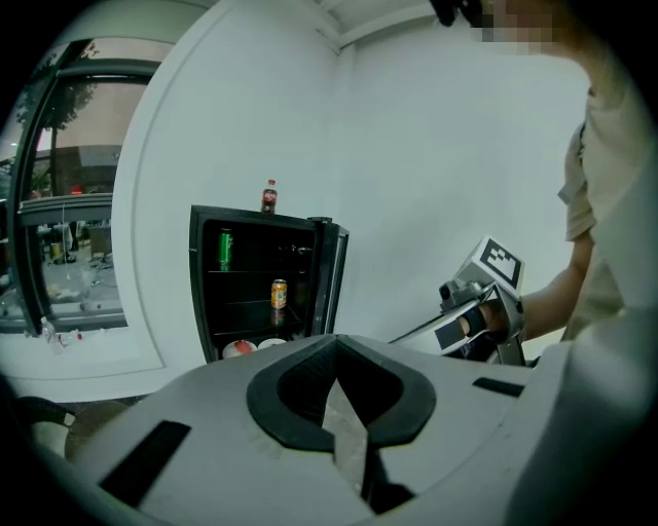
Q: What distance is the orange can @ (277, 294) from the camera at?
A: ~59.9 cm.
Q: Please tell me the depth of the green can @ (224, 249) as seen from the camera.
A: ~44.2 cm.
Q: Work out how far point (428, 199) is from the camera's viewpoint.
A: ~57.5 cm.
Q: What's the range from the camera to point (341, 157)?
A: ~82.2 cm.
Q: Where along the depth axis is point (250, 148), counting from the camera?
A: ~56.6 cm.
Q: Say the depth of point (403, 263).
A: ~66.5 cm.
